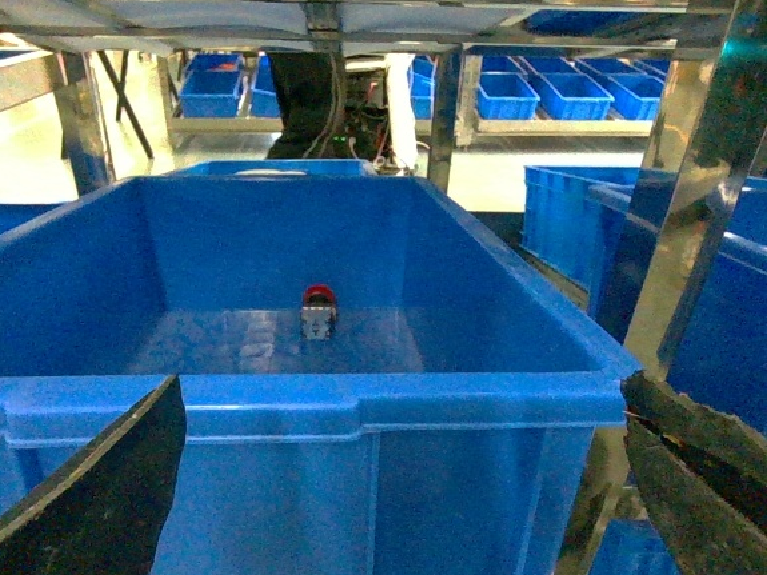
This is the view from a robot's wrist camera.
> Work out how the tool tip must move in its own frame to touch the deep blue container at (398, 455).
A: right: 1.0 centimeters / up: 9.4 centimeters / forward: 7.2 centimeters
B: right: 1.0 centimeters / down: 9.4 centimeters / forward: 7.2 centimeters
B
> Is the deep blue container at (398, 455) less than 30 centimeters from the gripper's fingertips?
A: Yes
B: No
A
